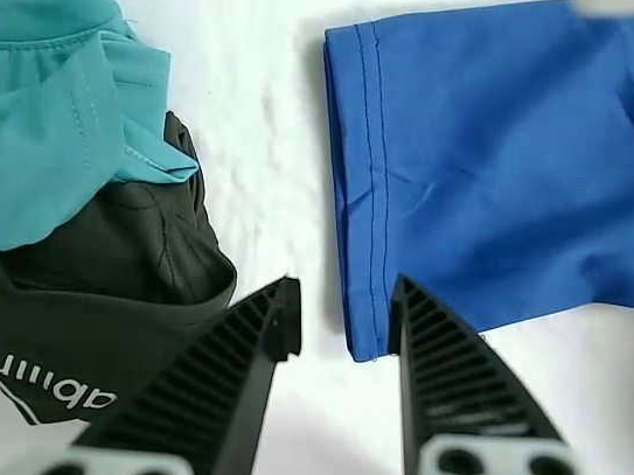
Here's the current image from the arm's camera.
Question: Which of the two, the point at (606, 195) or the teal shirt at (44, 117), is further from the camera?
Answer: the point at (606, 195)

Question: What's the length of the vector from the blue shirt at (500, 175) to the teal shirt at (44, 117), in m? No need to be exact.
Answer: approx. 0.19m

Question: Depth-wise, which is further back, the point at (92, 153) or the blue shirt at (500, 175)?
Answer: the blue shirt at (500, 175)

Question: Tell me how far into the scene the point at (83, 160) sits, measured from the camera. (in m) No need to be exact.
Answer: approx. 0.19m

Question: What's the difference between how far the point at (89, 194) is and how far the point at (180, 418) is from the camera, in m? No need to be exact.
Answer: approx. 0.12m

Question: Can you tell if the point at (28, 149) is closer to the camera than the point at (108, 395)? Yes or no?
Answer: yes

